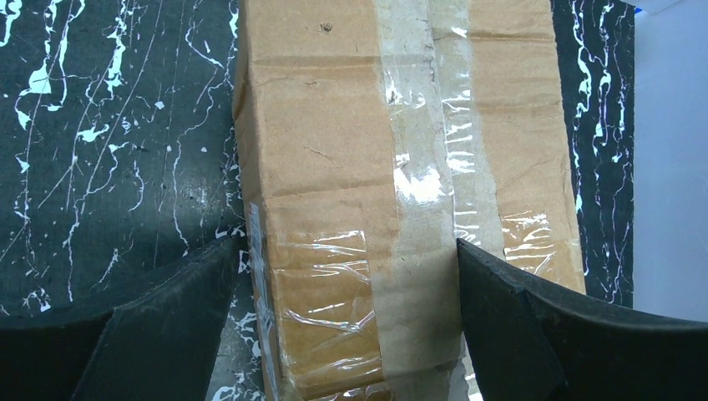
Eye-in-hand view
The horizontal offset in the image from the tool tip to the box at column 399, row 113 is 20 millimetres to the right.
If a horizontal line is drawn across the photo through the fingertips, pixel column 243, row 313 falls below it.
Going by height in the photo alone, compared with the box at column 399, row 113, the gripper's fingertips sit lower.
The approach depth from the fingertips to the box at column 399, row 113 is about 23 millimetres.
